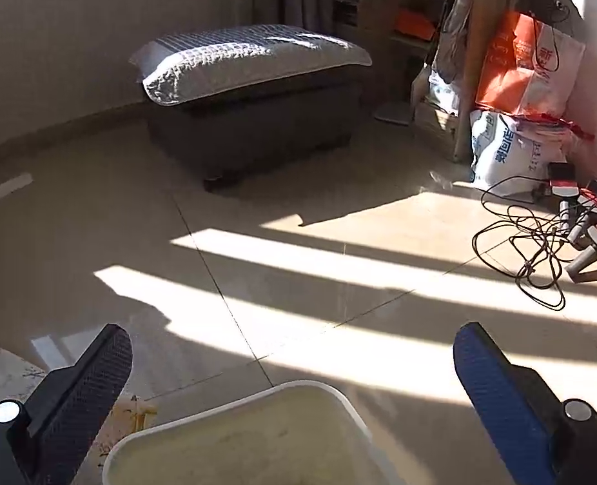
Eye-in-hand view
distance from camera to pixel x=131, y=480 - 27.8 cm
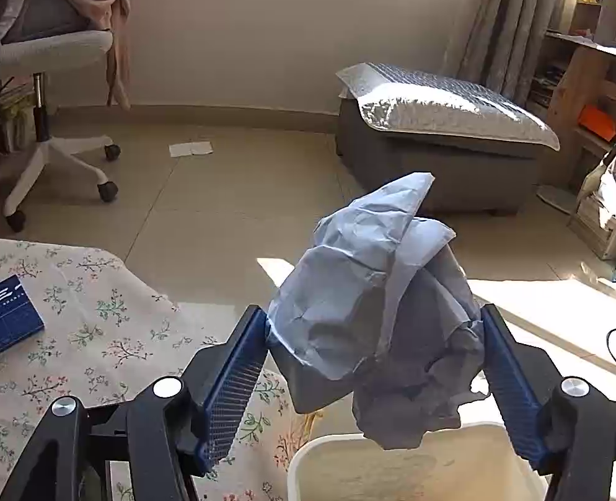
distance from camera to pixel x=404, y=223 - 9.2 cm
